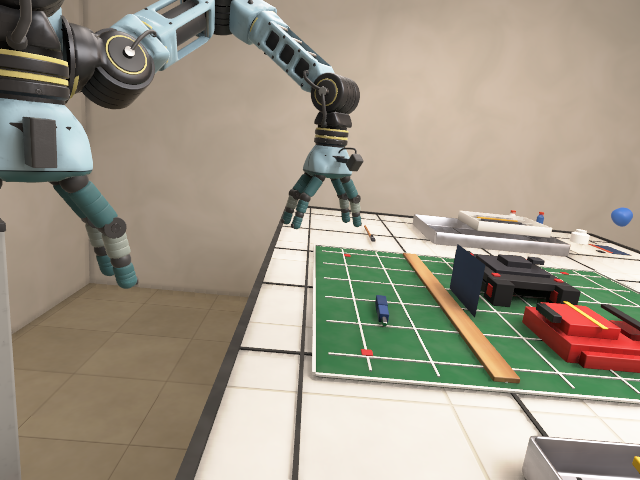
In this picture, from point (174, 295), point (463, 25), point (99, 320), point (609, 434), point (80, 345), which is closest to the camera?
point (609, 434)

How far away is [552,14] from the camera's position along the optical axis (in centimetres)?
253.5

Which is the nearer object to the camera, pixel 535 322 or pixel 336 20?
pixel 535 322

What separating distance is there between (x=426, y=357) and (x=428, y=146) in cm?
221.3

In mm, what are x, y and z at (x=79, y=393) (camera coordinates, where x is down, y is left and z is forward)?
(616, 966, 1755)

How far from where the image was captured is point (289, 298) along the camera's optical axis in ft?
2.91

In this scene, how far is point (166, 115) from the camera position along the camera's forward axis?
2.64 metres

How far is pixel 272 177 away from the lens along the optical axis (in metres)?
2.74

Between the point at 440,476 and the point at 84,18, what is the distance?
9.696ft

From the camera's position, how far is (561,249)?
1.52 meters

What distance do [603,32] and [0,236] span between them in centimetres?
310.4

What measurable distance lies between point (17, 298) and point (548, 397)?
2389mm

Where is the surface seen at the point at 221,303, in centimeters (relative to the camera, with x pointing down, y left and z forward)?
(40.4, 62.6, 277.9)

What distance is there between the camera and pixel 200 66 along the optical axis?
2.58 meters

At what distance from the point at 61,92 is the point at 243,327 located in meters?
0.48

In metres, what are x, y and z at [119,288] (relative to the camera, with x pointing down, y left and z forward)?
(0.316, 1.307, 2.849)

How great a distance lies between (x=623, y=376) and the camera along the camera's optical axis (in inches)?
27.34

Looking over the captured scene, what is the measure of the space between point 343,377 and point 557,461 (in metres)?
0.27

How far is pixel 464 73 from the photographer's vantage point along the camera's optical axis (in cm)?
260.6

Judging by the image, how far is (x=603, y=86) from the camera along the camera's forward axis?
2.63 metres

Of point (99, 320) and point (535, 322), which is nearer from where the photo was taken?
point (535, 322)

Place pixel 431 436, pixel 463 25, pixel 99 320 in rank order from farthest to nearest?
1. pixel 463 25
2. pixel 99 320
3. pixel 431 436

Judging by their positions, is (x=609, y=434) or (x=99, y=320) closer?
(x=609, y=434)
